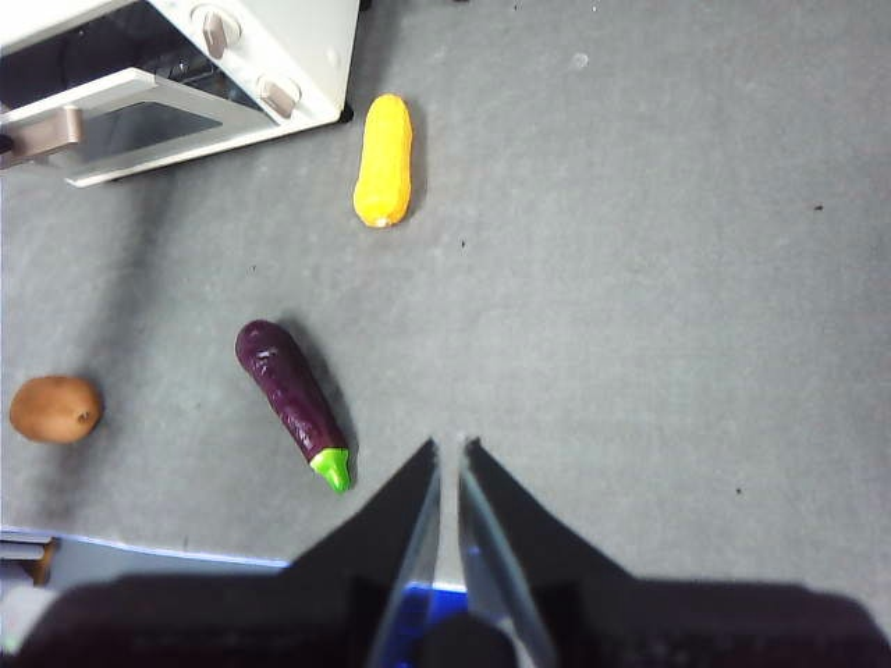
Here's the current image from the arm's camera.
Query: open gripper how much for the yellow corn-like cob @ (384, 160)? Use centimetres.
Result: 4.2 cm
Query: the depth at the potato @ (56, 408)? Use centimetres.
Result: 56.1 cm
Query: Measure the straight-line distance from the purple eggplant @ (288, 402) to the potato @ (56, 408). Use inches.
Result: 9.4 in
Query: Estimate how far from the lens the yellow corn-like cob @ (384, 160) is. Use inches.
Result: 20.6 in
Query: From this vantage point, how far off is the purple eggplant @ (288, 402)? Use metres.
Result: 0.484 m
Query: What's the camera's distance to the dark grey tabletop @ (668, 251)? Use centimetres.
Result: 43.6 cm
